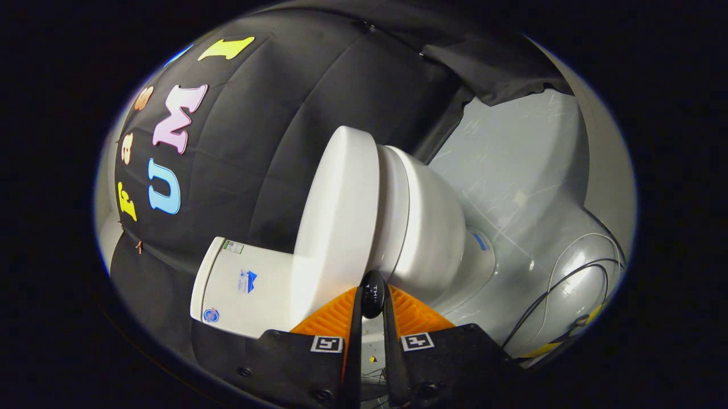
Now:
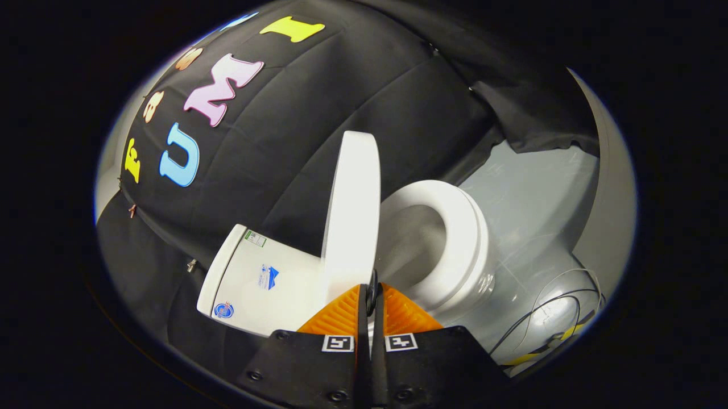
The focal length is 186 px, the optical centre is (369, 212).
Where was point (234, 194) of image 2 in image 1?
[216, 210]
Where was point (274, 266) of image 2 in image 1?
[252, 269]
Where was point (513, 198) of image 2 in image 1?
[497, 156]
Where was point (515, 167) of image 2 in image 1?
[492, 121]
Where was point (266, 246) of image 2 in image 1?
[244, 252]
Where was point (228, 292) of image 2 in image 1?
[213, 299]
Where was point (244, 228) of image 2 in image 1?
[223, 239]
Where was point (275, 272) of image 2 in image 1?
[253, 276]
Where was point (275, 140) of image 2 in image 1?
[236, 151]
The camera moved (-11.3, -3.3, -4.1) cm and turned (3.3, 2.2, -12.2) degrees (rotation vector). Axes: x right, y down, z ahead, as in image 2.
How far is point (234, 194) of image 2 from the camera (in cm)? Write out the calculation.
Same point in image 1: (216, 210)
Lens distortion: too large to triangulate
Depth ≈ 65.4 cm
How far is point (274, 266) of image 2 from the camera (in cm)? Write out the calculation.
Same point in image 1: (252, 269)
Lens distortion: too large to triangulate
Depth ≈ 42.8 cm
